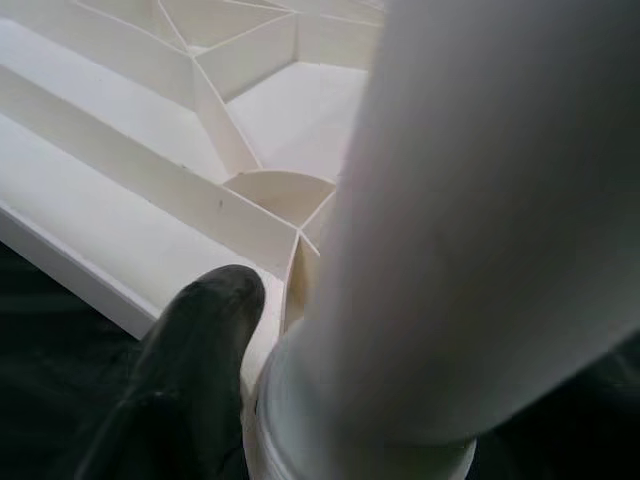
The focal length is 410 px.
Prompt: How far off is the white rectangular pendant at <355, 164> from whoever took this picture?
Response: No white rectangular pendant in view, so I can't say.

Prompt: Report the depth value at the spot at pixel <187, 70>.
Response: Approximately 19.5 centimetres.

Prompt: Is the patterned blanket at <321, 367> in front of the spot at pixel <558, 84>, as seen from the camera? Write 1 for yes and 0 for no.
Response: No patterned blanket in view, so I can't say.

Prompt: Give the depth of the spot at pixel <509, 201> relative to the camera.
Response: Approximately 6.1 centimetres.

